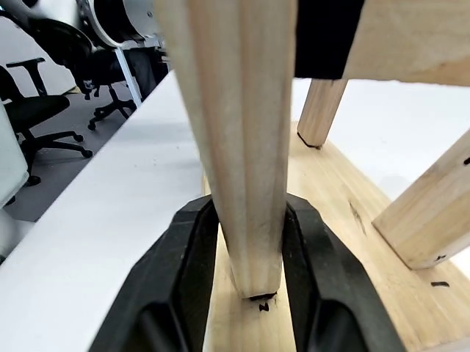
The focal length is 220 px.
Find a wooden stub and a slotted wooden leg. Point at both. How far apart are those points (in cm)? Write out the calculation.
Wooden stub: pixel (325, 93), depth ≈ 23.0 cm
Slotted wooden leg: pixel (232, 50), depth ≈ 4.5 cm
Offset across the image ≈ 11.2 cm
Depth offset = 23.0 - 4.5 = 18.5 cm
Distance = √(offset across the image² + depth offset²) = √(11.2² + 18.5²) = 21.6 cm
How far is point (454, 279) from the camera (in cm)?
13.3
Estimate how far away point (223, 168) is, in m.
0.062
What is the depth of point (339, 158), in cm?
25.6
